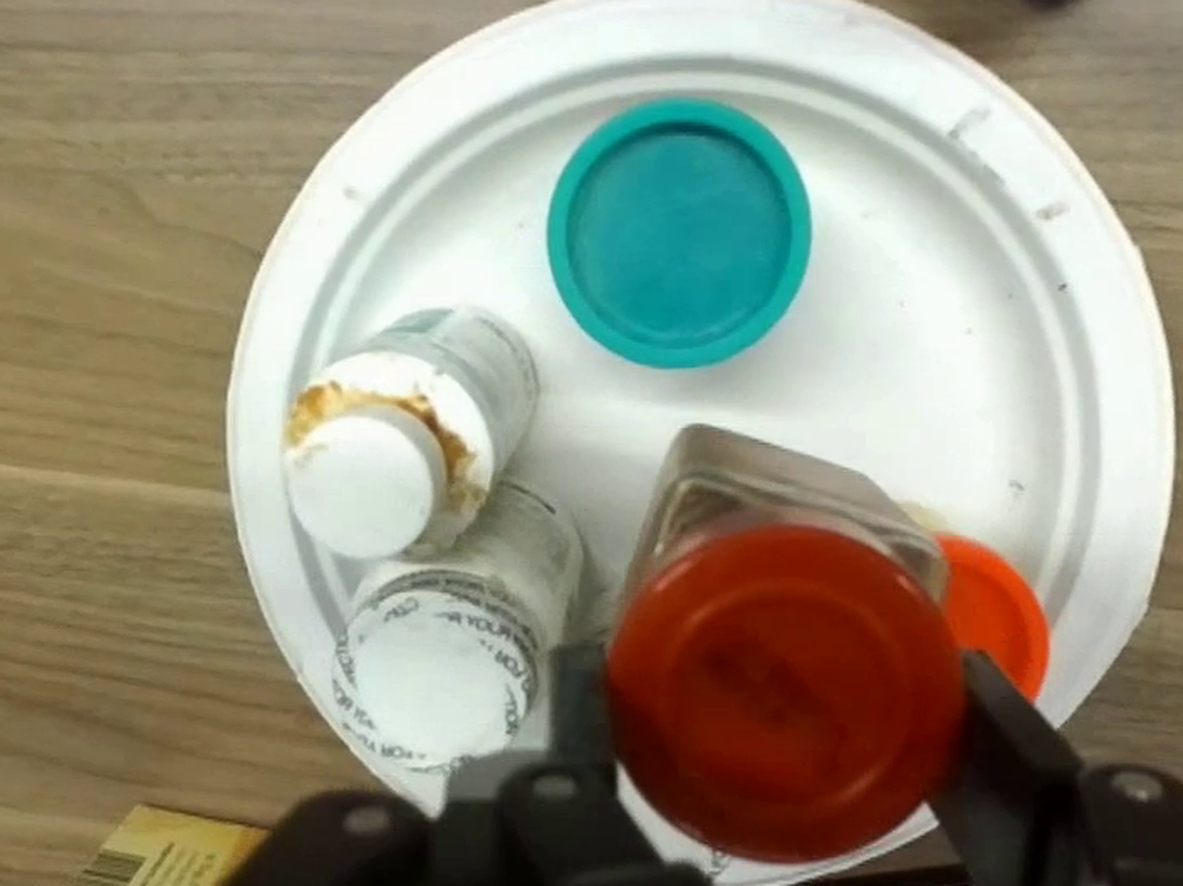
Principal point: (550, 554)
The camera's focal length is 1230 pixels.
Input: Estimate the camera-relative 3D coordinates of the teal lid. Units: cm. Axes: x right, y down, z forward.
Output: (2.5, -6.6, 23.7)
